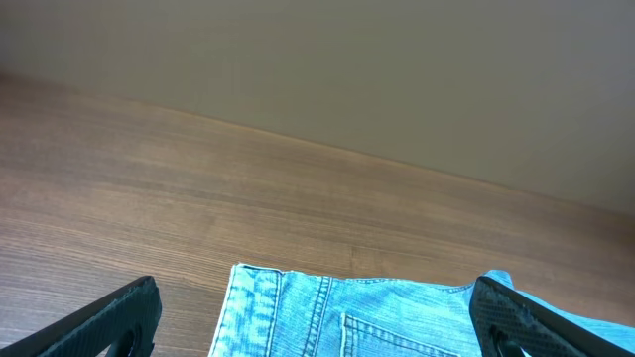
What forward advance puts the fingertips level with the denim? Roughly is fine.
The fingertips would come level with the denim after a forward move of 5 in.
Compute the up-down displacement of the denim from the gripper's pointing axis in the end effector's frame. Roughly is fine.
In end-effector coordinates, the vertical delta from the gripper's pointing axis to the denim is 6 in down.
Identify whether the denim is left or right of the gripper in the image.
For alignment with the denim, the direction of travel is left.
